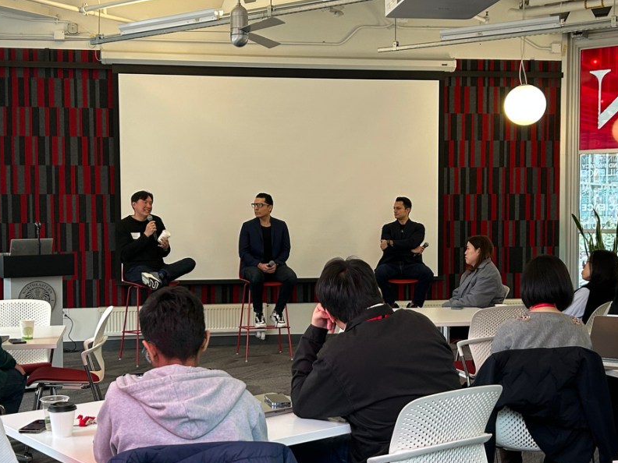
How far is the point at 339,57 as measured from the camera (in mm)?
8988

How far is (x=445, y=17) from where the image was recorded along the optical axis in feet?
13.3

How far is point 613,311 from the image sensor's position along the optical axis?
4.49 m

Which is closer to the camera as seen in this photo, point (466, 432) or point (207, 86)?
point (466, 432)

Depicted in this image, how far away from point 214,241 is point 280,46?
2.14 meters

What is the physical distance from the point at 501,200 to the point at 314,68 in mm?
2539

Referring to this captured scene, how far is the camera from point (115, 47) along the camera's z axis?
8585 mm

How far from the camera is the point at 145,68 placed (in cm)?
866

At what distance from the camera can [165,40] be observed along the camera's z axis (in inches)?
342

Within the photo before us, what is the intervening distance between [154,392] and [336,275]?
960mm

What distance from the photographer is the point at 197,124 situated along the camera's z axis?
8717mm

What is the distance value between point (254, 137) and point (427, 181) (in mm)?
1907

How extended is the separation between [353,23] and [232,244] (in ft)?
8.81

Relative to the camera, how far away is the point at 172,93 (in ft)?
28.5

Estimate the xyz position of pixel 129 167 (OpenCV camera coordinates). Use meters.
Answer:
(-1.81, -0.64, 8.62)

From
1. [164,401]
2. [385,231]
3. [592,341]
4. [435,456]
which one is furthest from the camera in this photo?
[385,231]

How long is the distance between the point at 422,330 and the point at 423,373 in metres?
0.14

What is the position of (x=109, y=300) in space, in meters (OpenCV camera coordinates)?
(-2.05, 0.71, 8.76)

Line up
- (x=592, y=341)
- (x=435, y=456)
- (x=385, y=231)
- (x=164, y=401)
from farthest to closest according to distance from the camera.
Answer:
1. (x=385, y=231)
2. (x=592, y=341)
3. (x=435, y=456)
4. (x=164, y=401)

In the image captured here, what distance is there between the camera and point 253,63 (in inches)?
348

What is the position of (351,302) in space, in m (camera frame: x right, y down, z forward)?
(0.14, 0.24, 2.83)

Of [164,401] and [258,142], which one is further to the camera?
[258,142]

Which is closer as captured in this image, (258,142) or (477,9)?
(477,9)
